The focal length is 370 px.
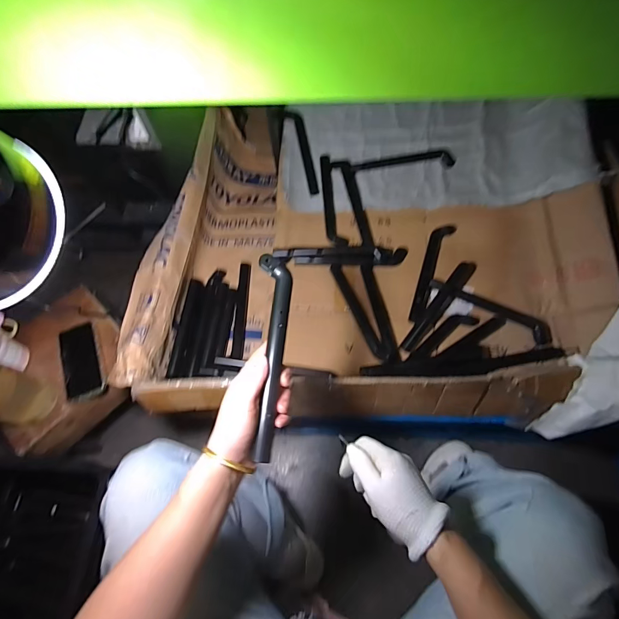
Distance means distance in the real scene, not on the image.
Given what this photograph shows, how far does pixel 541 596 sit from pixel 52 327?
917 mm

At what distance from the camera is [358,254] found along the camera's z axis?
808 millimetres

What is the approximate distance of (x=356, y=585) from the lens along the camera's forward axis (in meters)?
0.713

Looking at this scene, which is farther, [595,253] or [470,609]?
[595,253]

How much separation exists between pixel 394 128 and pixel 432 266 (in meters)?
0.368

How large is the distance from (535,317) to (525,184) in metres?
0.286

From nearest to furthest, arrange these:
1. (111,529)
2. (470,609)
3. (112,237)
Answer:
(470,609), (111,529), (112,237)

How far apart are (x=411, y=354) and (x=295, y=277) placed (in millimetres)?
294

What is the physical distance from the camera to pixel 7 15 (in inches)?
18.57

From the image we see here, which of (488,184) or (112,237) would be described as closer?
(488,184)

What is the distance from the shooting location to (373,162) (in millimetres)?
881

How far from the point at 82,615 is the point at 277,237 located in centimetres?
68.9

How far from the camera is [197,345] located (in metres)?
0.735

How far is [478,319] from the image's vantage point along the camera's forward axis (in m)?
0.749

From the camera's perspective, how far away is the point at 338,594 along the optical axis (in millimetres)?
722

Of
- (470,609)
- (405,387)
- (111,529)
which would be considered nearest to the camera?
(470,609)

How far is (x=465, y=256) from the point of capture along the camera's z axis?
800 millimetres

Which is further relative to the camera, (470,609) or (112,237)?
(112,237)

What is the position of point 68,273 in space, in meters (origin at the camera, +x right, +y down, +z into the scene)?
(-0.632, -0.095, 0.958)

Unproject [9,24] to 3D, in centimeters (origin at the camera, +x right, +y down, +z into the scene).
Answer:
(-39.2, -37.2, 47.7)

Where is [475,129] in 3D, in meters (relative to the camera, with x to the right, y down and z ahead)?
(0.391, -0.423, 0.859)

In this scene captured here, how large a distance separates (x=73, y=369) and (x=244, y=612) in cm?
60.0

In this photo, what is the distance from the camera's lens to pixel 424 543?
350 mm
